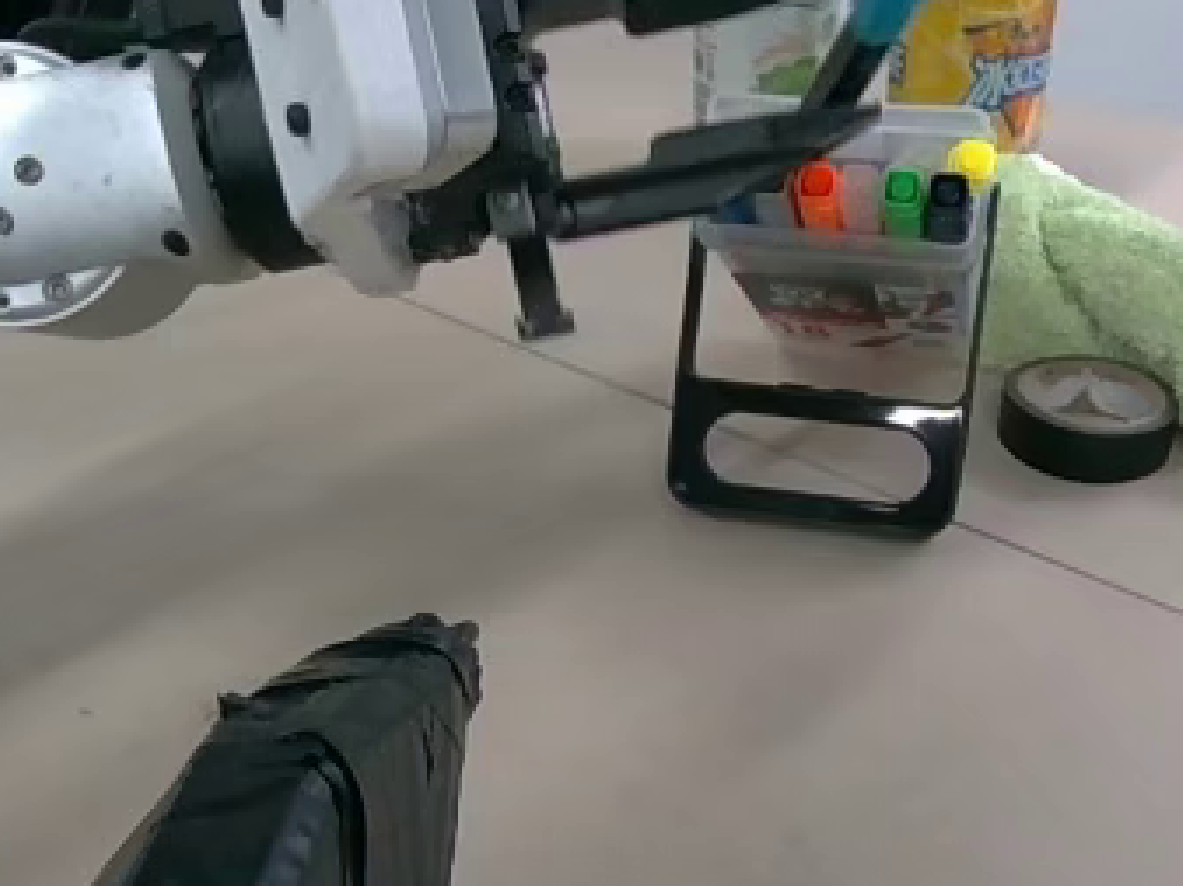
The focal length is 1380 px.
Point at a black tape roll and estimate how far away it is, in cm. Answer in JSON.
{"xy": [1083, 421], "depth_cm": 36.9}
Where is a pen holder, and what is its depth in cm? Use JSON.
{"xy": [855, 313], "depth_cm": 37.3}
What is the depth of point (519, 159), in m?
0.27
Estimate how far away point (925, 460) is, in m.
0.37
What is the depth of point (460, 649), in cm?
10.2
